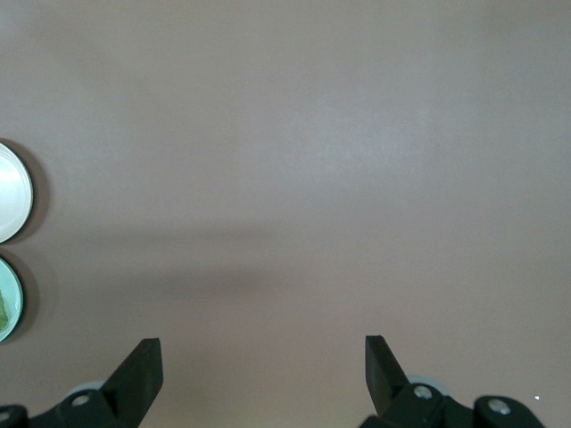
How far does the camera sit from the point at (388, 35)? Looks like 59.1 centimetres.
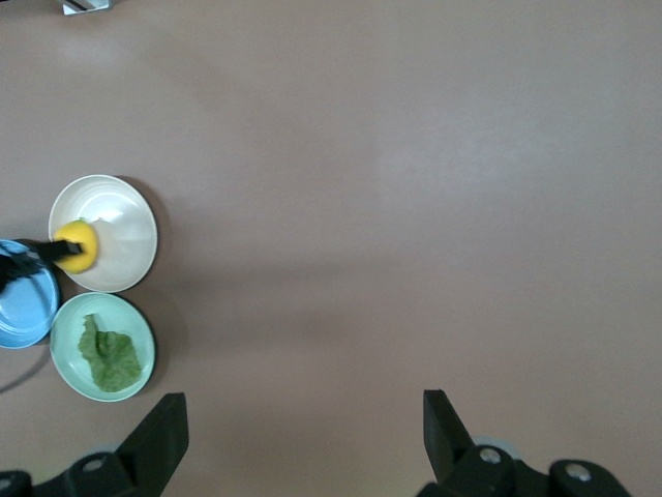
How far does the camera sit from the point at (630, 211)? Looks like 56.3 centimetres.
